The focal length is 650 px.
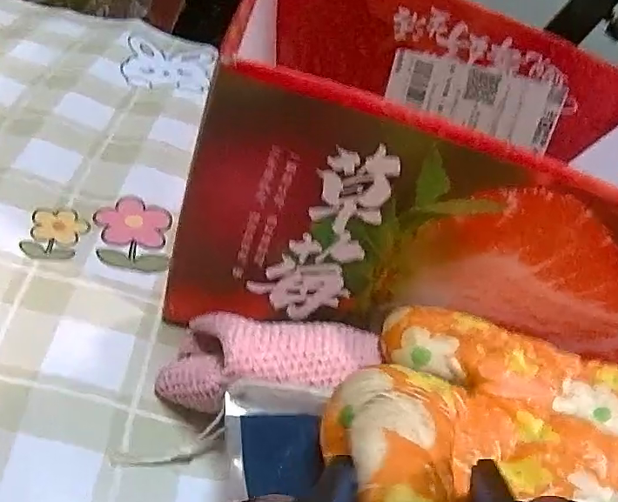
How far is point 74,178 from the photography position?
0.349m

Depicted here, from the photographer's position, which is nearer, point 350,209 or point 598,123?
point 350,209

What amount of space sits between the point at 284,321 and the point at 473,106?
252 millimetres

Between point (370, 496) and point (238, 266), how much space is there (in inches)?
5.62

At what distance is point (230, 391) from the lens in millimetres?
219

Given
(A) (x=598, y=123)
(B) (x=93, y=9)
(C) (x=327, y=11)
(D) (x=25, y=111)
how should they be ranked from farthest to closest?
1. (B) (x=93, y=9)
2. (A) (x=598, y=123)
3. (C) (x=327, y=11)
4. (D) (x=25, y=111)

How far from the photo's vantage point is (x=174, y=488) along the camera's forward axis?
9.04 inches

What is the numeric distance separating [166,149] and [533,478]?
0.980 ft

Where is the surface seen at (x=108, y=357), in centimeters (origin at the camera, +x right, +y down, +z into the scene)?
(-8.7, 4.3, 26.8)

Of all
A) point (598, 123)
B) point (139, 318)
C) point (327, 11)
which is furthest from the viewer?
point (598, 123)

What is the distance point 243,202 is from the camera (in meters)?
0.249

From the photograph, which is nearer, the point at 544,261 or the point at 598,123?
the point at 544,261

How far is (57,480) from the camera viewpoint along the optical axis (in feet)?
0.713

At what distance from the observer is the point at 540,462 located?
18.2 centimetres

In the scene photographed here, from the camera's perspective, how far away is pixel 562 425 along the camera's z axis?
21.0cm

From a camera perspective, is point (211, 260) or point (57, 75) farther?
point (57, 75)

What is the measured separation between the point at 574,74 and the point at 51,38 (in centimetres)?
39.6

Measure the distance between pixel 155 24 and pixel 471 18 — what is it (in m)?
0.706

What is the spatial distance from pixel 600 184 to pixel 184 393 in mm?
182

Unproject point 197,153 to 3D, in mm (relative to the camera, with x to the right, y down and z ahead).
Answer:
(-42, -36, 237)

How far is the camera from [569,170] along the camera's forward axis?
0.773 ft

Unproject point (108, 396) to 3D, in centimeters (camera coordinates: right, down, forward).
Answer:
(-8.3, 5.7, 25.2)

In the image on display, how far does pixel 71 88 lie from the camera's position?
41.7 centimetres
